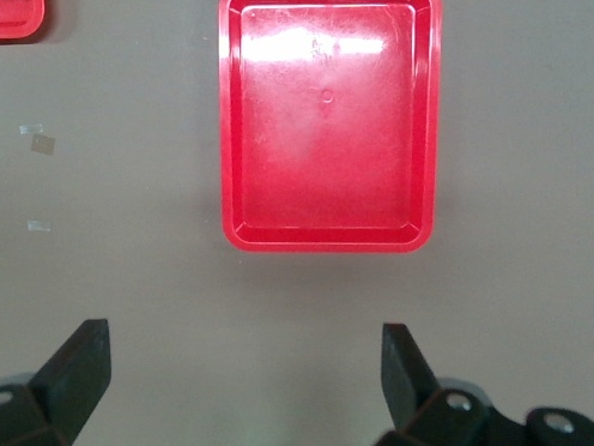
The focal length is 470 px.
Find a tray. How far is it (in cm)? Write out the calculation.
Location: (329, 119)
Edge pixels: (220, 115), (438, 115)
Size in pixels = 438 - 220 = 218 px
True size ~ 26.4 cm
Distance = focal length * true size / size in pixels = 470 * 26.4 / 218 = 56.9 cm
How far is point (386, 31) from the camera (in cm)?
57.1
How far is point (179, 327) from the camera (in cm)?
63.8
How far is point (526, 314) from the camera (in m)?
0.617
